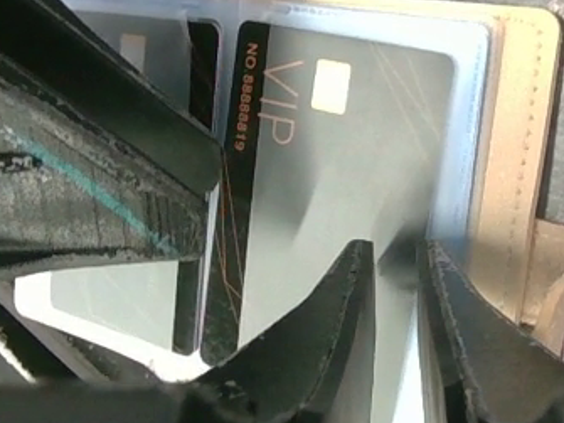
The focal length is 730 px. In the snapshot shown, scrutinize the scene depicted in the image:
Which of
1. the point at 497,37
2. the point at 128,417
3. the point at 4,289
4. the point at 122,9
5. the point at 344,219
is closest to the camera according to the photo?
the point at 128,417

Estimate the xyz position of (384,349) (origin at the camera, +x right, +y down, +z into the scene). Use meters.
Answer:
(0.023, 0.031, 0.162)

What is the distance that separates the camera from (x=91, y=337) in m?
0.220

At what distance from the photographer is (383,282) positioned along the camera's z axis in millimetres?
159

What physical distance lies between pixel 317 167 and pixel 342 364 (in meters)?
0.084

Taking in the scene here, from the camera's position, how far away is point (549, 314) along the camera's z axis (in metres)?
0.135

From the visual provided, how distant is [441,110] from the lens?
145 millimetres

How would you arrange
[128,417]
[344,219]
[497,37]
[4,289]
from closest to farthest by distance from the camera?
[128,417], [497,37], [344,219], [4,289]

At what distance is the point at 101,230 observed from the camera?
0.494 ft

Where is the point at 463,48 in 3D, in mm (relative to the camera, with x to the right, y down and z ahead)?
(37, -33, 141)

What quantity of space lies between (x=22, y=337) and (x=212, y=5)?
0.143 meters

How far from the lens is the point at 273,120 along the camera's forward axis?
170mm

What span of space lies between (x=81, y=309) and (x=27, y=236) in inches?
2.90

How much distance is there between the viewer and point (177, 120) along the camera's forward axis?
0.564 feet

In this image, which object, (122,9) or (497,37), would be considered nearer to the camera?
(497,37)

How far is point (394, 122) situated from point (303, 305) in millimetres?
59

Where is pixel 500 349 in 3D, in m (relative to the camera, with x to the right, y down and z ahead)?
(0.026, 0.017, 0.085)

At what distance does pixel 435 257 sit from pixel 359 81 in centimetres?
4.7

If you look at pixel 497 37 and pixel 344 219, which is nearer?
pixel 497 37

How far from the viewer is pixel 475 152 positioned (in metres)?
0.142

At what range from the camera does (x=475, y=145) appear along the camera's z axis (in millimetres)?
142

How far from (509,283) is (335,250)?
0.132 ft

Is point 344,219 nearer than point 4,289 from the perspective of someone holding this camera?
Yes
